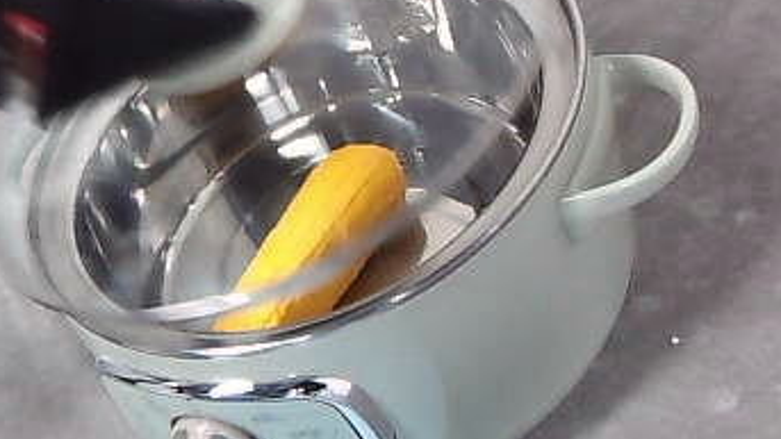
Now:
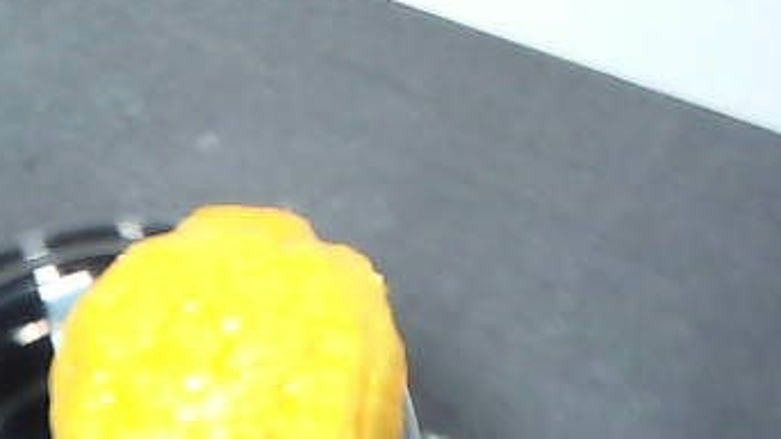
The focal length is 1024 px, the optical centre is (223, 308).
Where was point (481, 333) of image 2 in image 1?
[752, 22]
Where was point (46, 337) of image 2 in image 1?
[239, 74]
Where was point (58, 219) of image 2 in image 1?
hidden
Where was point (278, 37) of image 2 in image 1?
out of view
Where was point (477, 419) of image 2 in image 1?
[744, 107]
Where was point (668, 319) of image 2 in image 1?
out of view
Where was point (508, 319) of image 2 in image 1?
out of view
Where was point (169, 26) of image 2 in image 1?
out of view
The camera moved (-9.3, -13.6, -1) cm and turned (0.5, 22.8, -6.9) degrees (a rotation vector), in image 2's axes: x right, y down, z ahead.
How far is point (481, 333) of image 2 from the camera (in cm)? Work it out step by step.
In image 1: (752, 22)
Lens distortion: small
Corrected for the turn = (752, 22) rotated by (-0.5, -22.8, 6.9) degrees = (330, 99)
Parallax in y = 99 − 333 = -234 px
Pixels from centre = 99 − 308 = -209 px
Depth = (focal length × move down − pixels from centre × move ahead) ÷ parallax = (1024 × (-13.6) − (-209) × (-1)) ÷ (-234) = (-13926.4 − 209) ÷ (-234) = -14135.4 ÷ (-234) = 60.4 cm
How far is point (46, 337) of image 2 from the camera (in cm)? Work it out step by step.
In image 1: (239, 74)
Lens distortion: small
Corrected for the turn = (239, 74) rotated by (-0.5, -22.8, 6.9) degrees = (-156, 45)
Parallax in y = 45 − 337 = -292 px
Pixels from centre = 45 − 308 = -263 px
Depth = (focal length × move down − pixels from centre × move ahead) ÷ parallax = (1024 × (-13.6) − (-263) × (-1)) ÷ (-292) = (-13926.4 − 263) ÷ (-292) = -14189.4 ÷ (-292) = 48.6 cm
